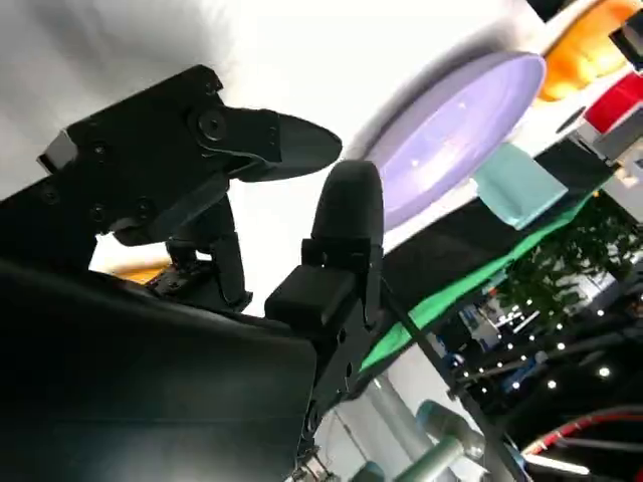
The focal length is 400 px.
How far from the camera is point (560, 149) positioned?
103.7 cm

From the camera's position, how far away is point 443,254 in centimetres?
100.1

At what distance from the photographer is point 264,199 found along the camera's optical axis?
0.26m

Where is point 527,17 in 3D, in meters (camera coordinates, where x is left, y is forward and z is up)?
(-0.145, 0.274, 0.160)

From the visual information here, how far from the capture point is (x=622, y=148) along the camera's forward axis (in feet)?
5.83

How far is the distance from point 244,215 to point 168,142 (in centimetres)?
18.5

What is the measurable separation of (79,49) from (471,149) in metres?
0.35

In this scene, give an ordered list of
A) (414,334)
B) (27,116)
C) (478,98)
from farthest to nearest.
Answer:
(414,334) > (478,98) > (27,116)

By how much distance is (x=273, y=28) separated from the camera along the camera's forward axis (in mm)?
155

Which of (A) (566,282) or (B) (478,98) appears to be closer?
(B) (478,98)

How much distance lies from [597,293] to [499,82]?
196.58 inches

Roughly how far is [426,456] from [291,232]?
1.27 metres

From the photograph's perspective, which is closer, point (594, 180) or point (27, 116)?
point (27, 116)

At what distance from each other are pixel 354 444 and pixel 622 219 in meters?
3.65

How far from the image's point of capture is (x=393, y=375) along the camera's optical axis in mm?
1866

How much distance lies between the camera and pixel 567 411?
481.6cm

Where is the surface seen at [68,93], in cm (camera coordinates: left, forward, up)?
(8.3, 12.8, 5.0)

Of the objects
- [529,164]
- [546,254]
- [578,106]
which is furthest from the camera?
[546,254]

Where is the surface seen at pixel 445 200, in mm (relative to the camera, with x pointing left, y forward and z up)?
(-179, 570, 64)

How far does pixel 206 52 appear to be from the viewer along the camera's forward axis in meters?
0.15

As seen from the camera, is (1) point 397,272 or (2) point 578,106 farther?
(1) point 397,272

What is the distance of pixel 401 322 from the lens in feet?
2.94

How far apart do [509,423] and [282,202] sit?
6.01 m
